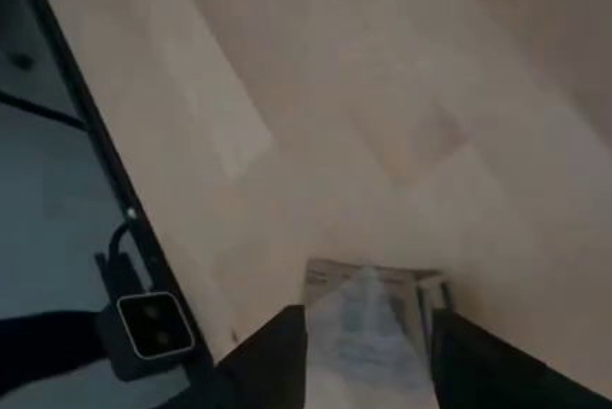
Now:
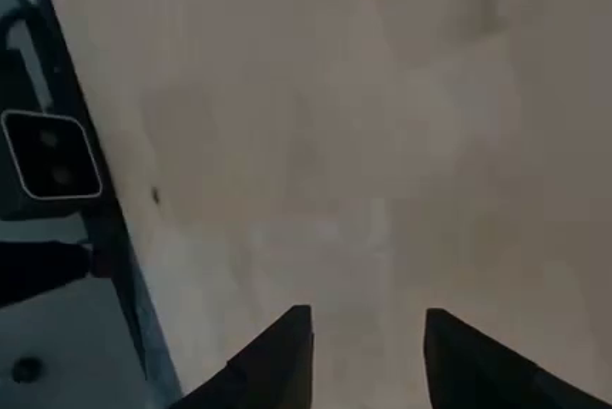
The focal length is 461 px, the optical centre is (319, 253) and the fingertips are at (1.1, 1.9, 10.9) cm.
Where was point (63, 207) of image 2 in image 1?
[168, 361]
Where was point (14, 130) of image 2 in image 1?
[126, 310]
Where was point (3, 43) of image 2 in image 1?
[116, 250]
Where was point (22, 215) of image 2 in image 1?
[138, 375]
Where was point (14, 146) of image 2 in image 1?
[127, 321]
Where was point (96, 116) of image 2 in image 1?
[183, 285]
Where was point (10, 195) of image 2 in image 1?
[128, 362]
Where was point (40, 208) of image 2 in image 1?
[151, 366]
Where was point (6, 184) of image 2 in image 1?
[124, 353]
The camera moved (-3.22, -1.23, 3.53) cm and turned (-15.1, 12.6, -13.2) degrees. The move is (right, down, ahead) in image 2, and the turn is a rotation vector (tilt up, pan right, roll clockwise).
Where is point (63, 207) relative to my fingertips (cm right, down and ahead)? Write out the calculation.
Match in image 1: (168, 361)
Lens distortion: small, but the shift is too small to rely on once the turn is undone
Depth ~ 21.4 cm
Right of the camera = (x - centre x) * depth / focal length = (63 - 319) * 21.4 / 461 = -11.9 cm
Down from the camera = (y - centre y) * depth / focal length = (207 - 253) * 21.4 / 461 = -2.1 cm
From the fingertips = (right, down, depth) - fingertips = (-11.9, -2.1, 21.4) - (1.1, 1.9, 10.9) = (-13.0, -4.0, 10.5) cm
Between the fingers? no
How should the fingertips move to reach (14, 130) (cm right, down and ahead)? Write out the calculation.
Match in image 1: (126, 310)
Lens distortion: small, but the shift is too small to rely on once the turn is undone
Depth ~ 19.9 cm
Right of the camera ~ -13.3 cm
Down from the camera ~ -5.4 cm
From the fingertips = (right, down, depth) - fingertips = (-13.3, -5.4, 19.9) - (1.1, 1.9, 10.9) = (-14.4, -7.3, 9.0) cm
Between the fingers? no
